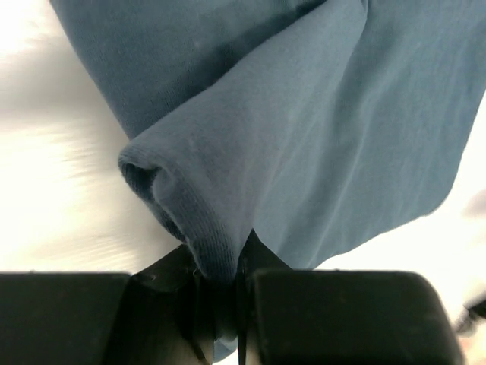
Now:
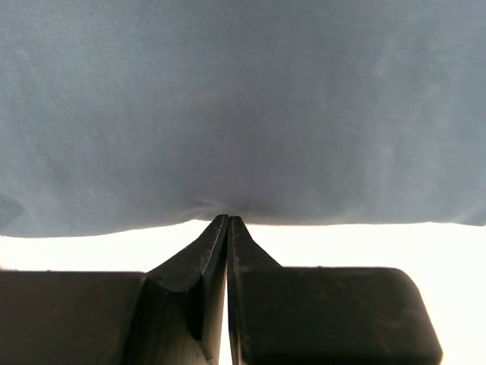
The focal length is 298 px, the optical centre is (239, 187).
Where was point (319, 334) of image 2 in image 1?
on the gripper
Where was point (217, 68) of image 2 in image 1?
out of view
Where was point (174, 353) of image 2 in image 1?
on the gripper
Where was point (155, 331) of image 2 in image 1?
on the gripper
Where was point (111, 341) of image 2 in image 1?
on the gripper
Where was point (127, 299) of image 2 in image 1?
on the gripper
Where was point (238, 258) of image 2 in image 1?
on the gripper
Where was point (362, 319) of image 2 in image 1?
on the gripper
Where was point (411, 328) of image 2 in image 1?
on the gripper
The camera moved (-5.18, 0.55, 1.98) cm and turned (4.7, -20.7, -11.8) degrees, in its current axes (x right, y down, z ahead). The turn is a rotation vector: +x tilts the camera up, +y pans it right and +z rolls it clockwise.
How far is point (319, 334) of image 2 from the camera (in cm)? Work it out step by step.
Same point in image 1: it moves with the camera, so can't triangulate
Depth: about 3.0 cm
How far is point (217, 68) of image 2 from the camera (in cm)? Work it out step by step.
Same point in image 1: out of view, so can't triangulate
Depth: about 13.8 cm
